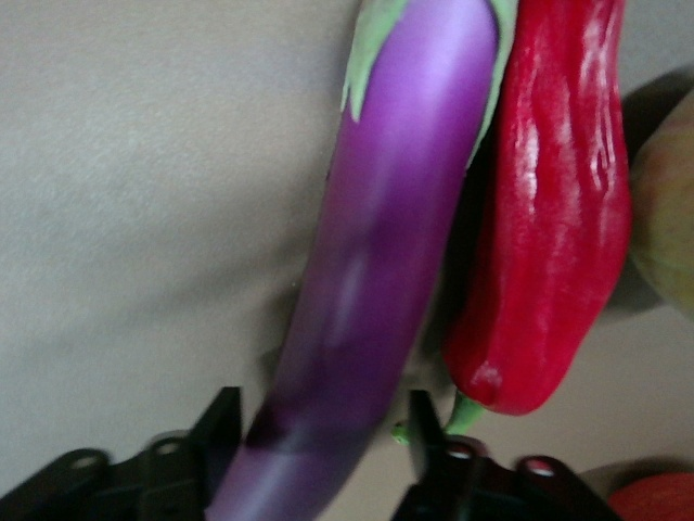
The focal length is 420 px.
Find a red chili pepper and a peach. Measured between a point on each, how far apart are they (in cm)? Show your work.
Red chili pepper: at (554, 216), depth ≈ 10.4 cm
Peach: at (667, 228), depth ≈ 10.3 cm
Offset in the image plane ≈ 2.7 cm
Depth offset = 10.4 − 10.3 = 0.1 cm
Straight-line distance = √(offset in the image plane² + depth offset²) = √(2.7² + 0.1²) = 2.7 cm
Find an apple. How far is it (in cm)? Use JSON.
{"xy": [651, 499], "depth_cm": 16.9}
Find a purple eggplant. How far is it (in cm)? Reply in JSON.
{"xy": [380, 271], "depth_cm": 10.7}
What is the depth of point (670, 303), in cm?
11.3
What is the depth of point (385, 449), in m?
0.181
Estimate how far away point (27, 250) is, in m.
0.145
